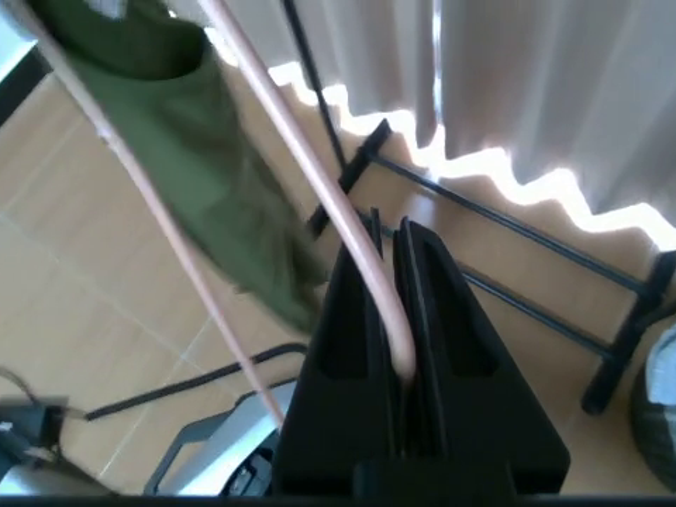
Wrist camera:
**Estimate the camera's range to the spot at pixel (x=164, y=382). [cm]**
About 107.6 cm.

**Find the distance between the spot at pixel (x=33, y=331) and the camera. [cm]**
The spot at pixel (x=33, y=331) sits about 120.8 cm away.

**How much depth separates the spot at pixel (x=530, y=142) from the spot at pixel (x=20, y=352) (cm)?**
Estimated 33.7 cm.

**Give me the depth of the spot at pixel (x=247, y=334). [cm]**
About 105.7 cm from the camera.

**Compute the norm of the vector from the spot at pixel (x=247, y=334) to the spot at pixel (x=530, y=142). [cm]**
I get 72.5 cm.

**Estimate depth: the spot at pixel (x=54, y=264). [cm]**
That's 125.5 cm.

